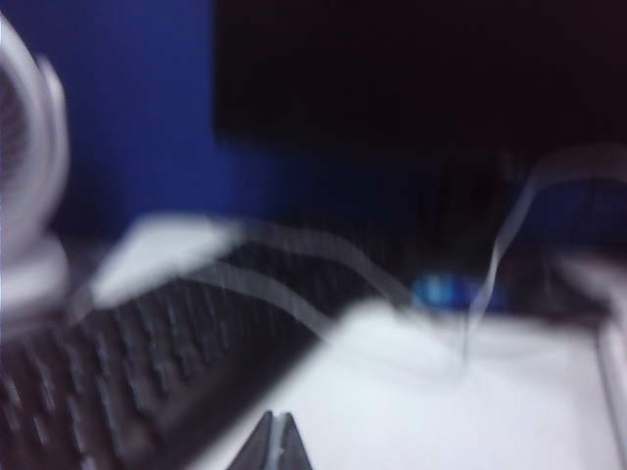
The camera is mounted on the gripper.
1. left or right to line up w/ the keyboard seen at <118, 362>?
Left
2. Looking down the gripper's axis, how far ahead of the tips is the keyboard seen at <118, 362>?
Approx. 0.14 meters
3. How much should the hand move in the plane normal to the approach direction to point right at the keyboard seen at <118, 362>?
0.12 meters left and 0.13 meters down
